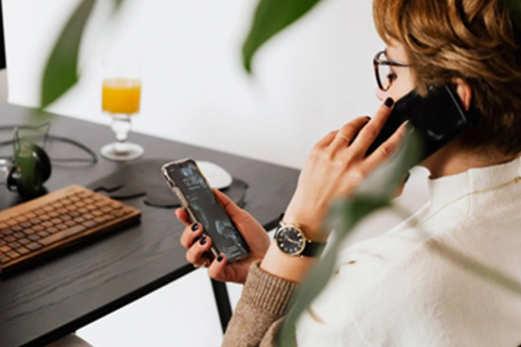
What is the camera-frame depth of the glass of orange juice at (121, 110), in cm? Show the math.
Opposite edges: (119, 63), (122, 161)
Physical span across the view ~ 20.0 cm
Apparent span = sqrt((122 - 119)**2 + (161 - 63)**2) = 98 px
Focal length ~ 870 px
Distance from the camera = focal length * physical span / apparent span = 870 * 20.0 / 98 = 177.6 cm
